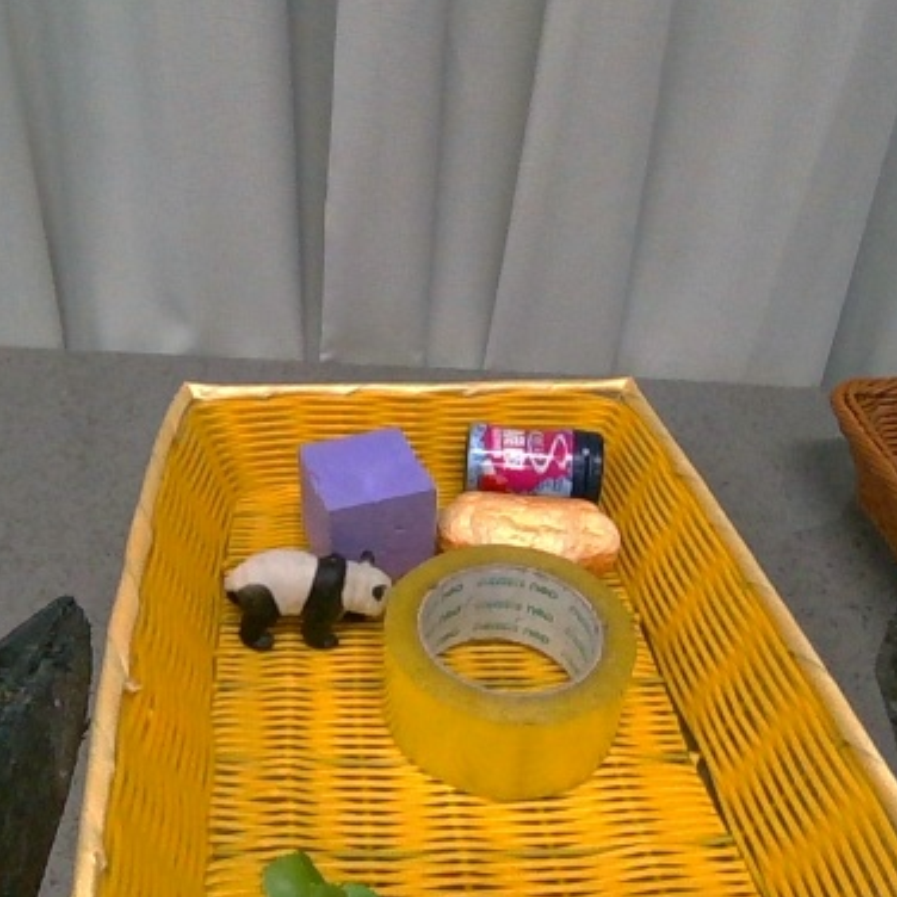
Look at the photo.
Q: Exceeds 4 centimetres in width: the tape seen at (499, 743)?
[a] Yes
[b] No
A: [a]
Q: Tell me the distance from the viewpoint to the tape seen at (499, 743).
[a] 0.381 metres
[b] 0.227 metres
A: [a]
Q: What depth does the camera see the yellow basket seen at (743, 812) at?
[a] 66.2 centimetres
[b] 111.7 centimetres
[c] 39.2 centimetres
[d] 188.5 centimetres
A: [c]
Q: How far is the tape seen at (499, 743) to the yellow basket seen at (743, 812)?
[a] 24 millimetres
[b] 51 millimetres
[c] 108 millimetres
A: [c]
